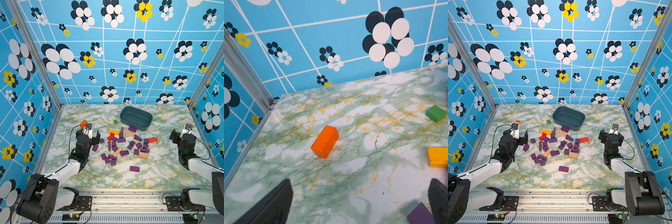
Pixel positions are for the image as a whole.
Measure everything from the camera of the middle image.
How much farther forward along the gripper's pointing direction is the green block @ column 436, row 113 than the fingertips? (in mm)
210 mm
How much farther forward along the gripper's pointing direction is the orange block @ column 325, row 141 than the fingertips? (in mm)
166 mm
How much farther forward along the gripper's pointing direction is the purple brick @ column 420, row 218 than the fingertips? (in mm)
43 mm
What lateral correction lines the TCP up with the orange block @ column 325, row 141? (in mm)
Left by 65 mm
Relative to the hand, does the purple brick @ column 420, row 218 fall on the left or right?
Right
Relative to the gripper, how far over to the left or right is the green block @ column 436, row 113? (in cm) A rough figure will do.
Right by 18 cm
